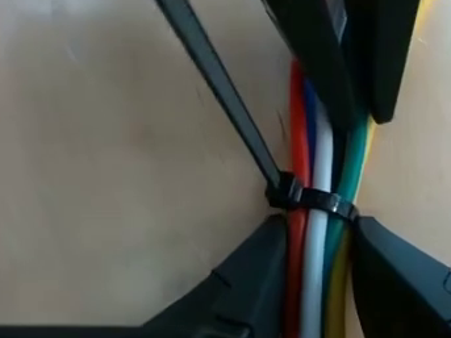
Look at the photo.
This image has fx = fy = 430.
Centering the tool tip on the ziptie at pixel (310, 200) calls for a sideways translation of 6 mm left.
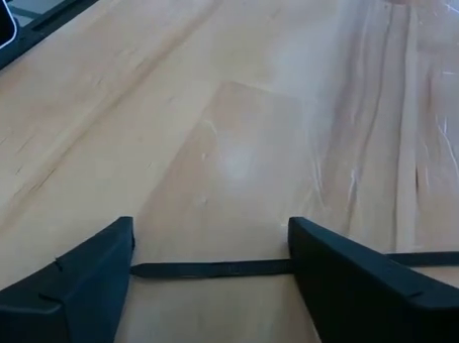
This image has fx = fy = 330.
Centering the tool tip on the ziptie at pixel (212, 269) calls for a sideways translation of 5 mm left.
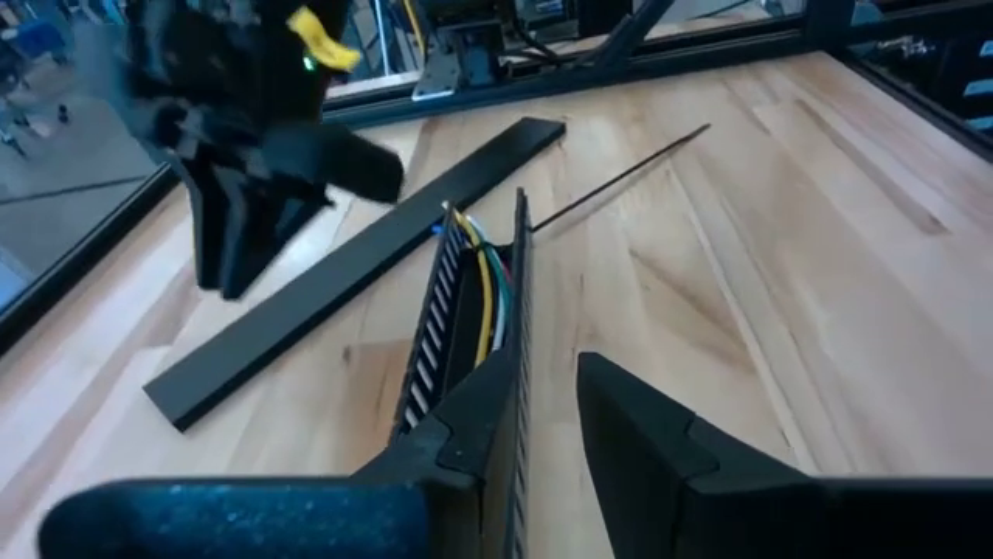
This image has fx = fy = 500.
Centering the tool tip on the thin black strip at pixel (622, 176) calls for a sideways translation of 87 mm right.
